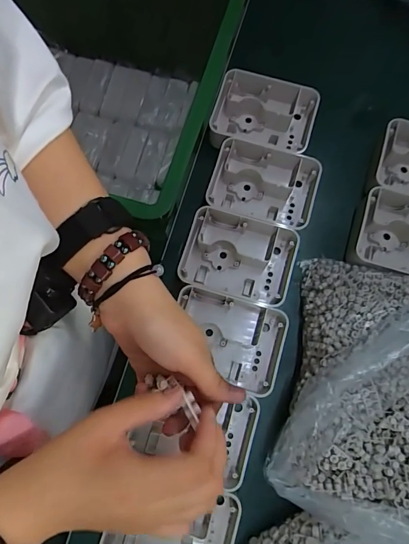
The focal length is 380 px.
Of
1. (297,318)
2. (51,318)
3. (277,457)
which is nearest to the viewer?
(51,318)

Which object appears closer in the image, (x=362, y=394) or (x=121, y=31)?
(x=362, y=394)

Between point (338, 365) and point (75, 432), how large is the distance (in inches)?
10.35

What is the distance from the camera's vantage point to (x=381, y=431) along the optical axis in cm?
37.4

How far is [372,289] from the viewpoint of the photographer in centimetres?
40.5

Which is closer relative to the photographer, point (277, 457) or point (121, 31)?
point (277, 457)

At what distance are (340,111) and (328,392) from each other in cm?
42.9

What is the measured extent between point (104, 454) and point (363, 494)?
279mm

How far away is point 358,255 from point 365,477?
23.3 centimetres

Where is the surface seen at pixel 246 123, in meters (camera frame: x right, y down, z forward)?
(0.058, -0.208, 0.529)

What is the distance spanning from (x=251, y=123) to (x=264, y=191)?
0.107 m

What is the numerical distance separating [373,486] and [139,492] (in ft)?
0.890

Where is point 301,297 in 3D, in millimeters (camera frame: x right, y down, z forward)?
(120, 31, 469)

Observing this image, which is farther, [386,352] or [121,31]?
[121,31]

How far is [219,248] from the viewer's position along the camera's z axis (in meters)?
0.478

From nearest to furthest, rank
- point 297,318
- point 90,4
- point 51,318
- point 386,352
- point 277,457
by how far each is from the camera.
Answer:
1. point 51,318
2. point 386,352
3. point 277,457
4. point 297,318
5. point 90,4

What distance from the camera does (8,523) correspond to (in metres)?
0.206

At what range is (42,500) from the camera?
0.204 meters

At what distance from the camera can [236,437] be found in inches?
17.15

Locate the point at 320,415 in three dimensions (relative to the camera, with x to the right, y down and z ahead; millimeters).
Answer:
(110, 137, 361)

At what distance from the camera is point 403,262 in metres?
0.468

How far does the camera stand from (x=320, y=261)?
0.472 m

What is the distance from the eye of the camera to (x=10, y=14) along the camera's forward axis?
0.798 ft
